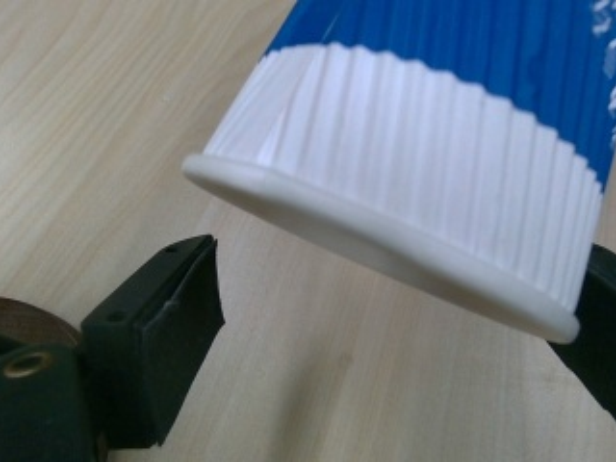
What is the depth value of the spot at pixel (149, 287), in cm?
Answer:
It's roughly 7.8 centimeters from the lens.
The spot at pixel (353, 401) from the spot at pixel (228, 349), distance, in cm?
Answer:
I'd say 5.3 centimeters.
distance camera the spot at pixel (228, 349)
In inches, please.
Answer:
Around 6.6 inches.
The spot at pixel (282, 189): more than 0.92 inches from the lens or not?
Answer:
Yes.
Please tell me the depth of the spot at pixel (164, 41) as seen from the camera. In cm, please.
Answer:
That's 24.8 centimeters.
